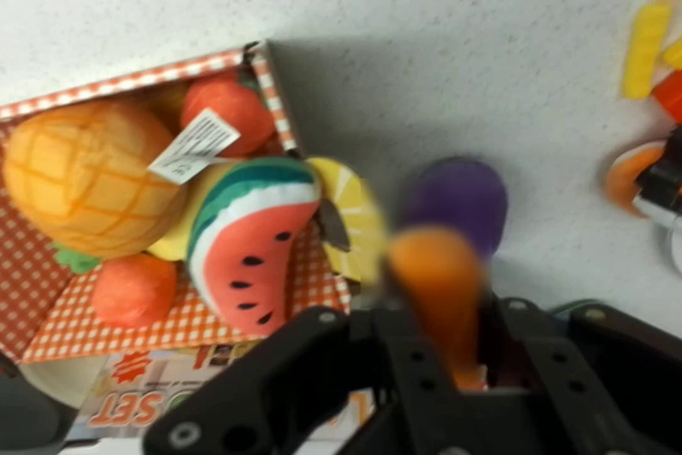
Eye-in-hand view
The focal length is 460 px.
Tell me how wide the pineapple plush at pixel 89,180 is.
Maybe 0.065 metres.
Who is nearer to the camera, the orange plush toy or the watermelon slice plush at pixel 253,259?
The closer one is the orange plush toy.
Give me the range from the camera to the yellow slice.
0.217 metres, roughly.
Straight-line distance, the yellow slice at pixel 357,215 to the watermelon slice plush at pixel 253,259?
The distance is about 0.054 metres.
